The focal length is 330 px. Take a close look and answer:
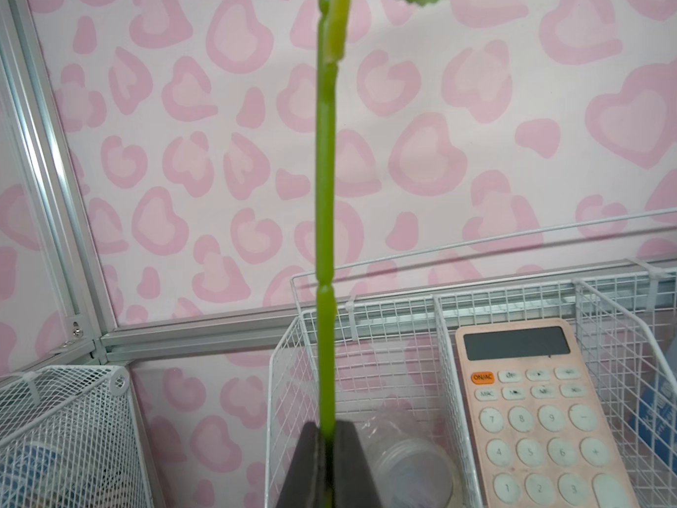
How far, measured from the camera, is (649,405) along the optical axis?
26.1cm

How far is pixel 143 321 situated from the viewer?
39.5cm

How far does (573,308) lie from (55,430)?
415 millimetres

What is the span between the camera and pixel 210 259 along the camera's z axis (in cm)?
36.8

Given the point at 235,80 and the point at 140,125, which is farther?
the point at 140,125

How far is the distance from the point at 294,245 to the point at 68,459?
0.25 m

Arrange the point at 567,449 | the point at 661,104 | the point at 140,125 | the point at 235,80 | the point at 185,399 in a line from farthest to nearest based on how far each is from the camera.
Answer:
the point at 185,399 → the point at 140,125 → the point at 235,80 → the point at 661,104 → the point at 567,449

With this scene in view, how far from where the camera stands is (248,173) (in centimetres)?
34.5

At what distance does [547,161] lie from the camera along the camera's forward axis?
291 mm

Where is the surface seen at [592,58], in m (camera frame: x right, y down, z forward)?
(0.203, -0.146, 0.270)

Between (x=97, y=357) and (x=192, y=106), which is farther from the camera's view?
(x=97, y=357)

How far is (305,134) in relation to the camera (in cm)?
33.0

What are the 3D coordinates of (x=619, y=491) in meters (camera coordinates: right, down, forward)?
(0.171, 0.135, 0.208)

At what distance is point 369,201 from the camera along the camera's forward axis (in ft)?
1.08

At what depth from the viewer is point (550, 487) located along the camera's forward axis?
21.7 centimetres

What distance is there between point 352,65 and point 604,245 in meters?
0.27

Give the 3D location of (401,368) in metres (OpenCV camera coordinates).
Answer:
(0.065, 0.111, 0.348)

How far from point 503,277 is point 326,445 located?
0.891ft

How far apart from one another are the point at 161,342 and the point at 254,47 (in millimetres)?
309

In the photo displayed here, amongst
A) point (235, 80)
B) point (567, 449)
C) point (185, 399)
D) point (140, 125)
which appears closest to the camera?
point (567, 449)

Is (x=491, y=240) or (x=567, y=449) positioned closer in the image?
(x=567, y=449)

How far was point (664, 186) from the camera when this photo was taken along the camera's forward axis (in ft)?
0.91

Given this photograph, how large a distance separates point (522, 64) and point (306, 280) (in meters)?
0.27
